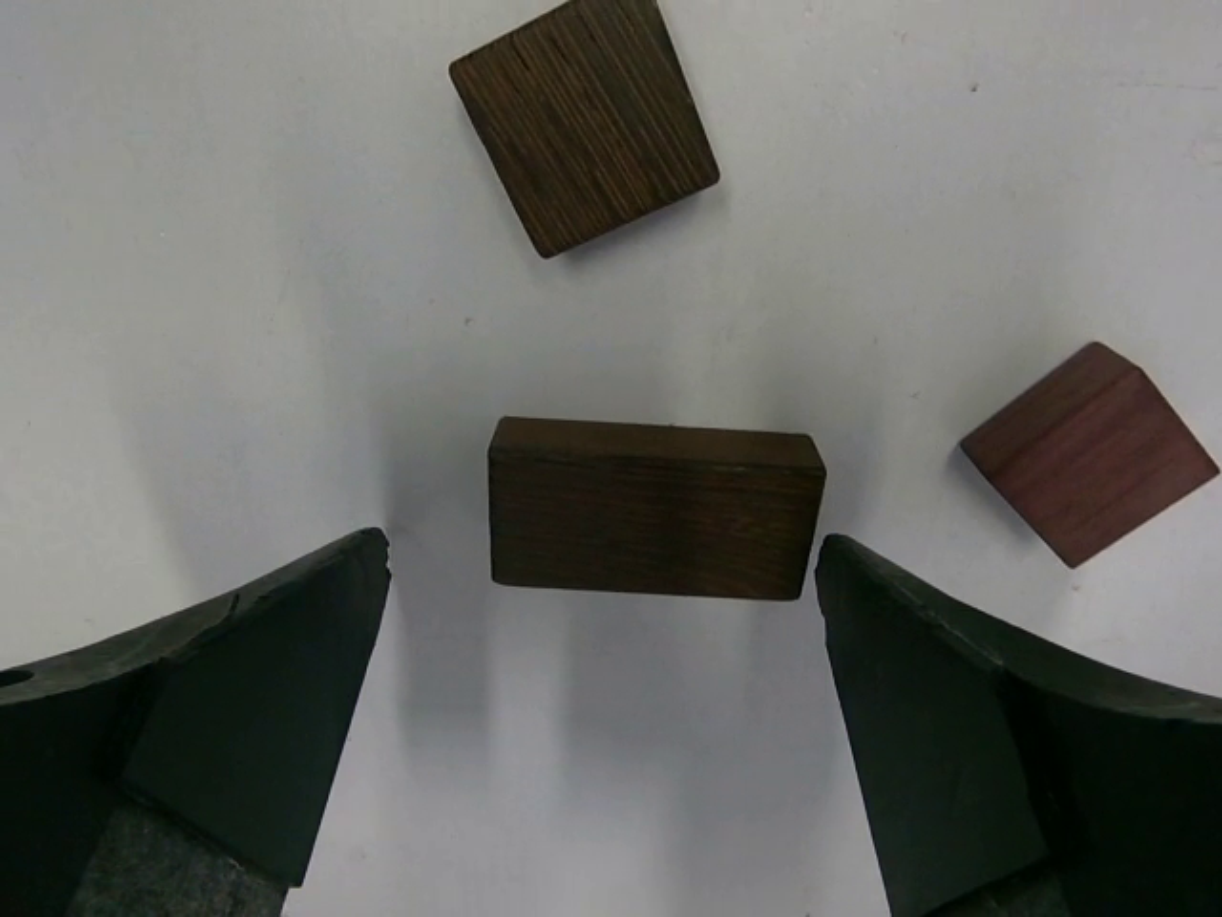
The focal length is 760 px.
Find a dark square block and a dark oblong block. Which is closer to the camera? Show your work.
Dark square block: at (585, 121), depth ≈ 10.5 cm
Dark oblong block: at (657, 509), depth ≈ 13.6 cm
Depths: 10.5 < 13.6
Closer: dark square block
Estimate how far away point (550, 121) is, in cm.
10.5
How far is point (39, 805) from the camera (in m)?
0.06
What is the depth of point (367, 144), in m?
0.12
